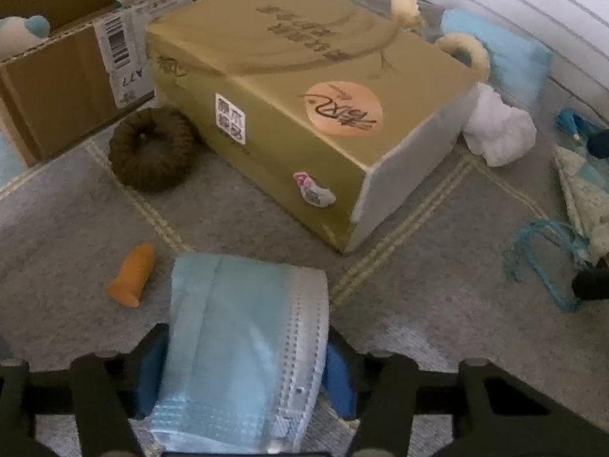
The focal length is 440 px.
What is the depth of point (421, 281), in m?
0.18
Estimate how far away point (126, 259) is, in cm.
17.7
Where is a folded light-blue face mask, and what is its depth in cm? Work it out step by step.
Pixel: (244, 353)
Edge pixels: (167, 348), (323, 374)
Size in the image = √((323 − 167)² + (374 − 348)²) = 158 px
Real size ≈ 4.7 cm
Depth = focal length × real size ÷ size in the image = 440 × 4.7 ÷ 158 = 13.1 cm
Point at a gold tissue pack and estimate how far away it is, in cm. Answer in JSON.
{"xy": [298, 101], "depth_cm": 15.3}
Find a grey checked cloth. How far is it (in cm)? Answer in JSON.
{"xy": [75, 212], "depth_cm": 20.0}
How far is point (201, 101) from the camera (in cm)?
19.3
